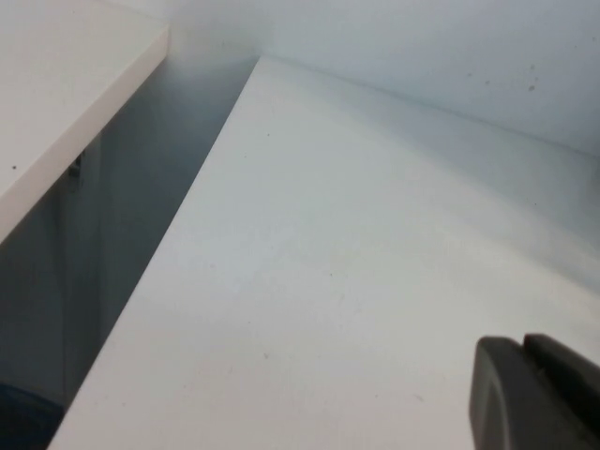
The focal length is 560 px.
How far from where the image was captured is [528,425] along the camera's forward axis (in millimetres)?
79

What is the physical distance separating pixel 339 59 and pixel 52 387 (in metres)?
0.842

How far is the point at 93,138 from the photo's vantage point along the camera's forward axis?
490 millimetres

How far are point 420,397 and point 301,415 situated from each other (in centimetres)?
7.0

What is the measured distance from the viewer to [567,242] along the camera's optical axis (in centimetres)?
46.4

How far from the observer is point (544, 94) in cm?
56.5

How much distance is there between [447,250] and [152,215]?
0.479 metres

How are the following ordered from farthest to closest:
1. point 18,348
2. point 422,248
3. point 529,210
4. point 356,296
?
point 18,348, point 529,210, point 422,248, point 356,296

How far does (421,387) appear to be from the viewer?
0.313m

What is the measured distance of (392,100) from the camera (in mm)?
590

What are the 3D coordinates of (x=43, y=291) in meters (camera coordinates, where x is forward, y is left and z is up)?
(0.870, 0.385, -0.089)

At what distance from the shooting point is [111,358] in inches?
10.97

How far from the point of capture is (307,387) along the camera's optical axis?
294 mm

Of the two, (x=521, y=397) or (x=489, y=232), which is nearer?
(x=521, y=397)

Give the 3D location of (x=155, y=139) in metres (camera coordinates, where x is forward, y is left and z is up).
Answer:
(0.699, 0.174, 0.115)

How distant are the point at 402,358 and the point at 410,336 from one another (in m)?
0.020

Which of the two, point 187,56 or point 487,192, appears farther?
point 187,56

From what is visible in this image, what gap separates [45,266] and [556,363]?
0.838 meters

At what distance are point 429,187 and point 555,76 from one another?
193 millimetres

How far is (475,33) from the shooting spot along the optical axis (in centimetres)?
54.1

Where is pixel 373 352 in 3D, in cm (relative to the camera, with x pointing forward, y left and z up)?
(32.3, -4.4, -6.9)

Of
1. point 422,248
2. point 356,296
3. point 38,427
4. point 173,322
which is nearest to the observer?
point 173,322

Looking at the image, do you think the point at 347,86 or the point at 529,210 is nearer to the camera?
the point at 529,210
